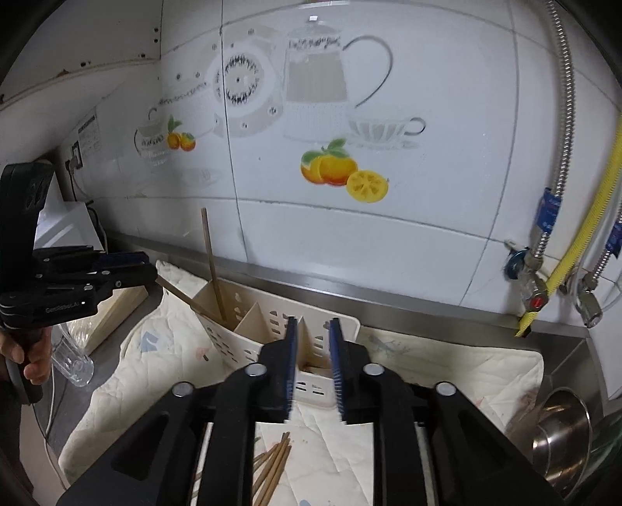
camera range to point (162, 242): 44.3 centimetres.
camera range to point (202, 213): 27.4 centimetres.
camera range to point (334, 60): 17.2 centimetres.
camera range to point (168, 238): 42.5 centimetres.
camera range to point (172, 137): 28.3 centimetres.
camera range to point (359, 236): 28.6 centimetres.
